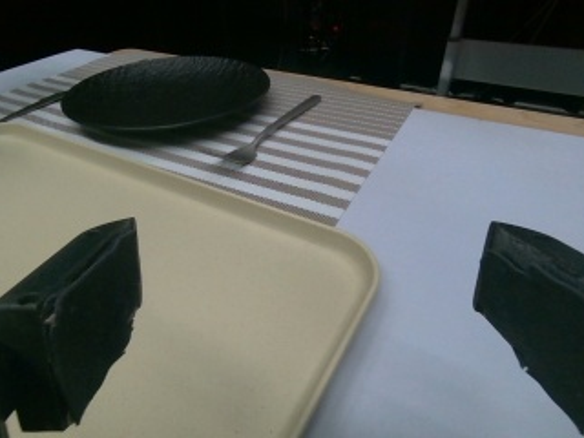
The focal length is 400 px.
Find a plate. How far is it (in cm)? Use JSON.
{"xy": [165, 93], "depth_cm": 42.9}
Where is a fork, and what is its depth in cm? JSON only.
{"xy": [243, 156], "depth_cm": 32.8}
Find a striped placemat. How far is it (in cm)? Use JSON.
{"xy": [307, 174], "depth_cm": 30.5}
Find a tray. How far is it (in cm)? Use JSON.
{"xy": [261, 278], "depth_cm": 21.6}
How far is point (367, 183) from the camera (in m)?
0.293
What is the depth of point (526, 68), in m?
1.422
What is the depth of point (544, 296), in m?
0.071
